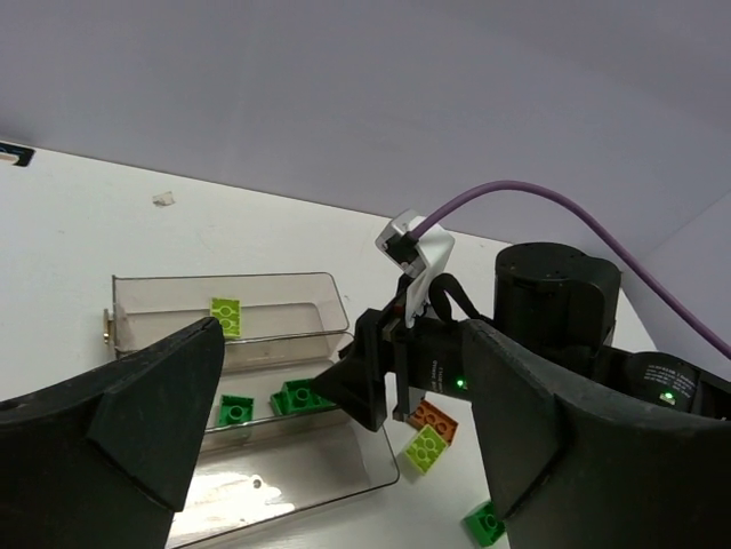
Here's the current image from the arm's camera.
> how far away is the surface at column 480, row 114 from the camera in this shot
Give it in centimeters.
about 58.7 centimeters
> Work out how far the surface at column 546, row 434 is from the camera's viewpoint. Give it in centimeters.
about 8.2 centimeters
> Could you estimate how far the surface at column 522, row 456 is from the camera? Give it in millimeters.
about 95 millimeters
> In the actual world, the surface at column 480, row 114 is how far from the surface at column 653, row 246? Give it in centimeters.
about 53.4 centimeters
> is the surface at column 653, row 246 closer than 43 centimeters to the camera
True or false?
false
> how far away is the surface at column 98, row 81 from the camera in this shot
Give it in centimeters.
about 49.2 centimeters
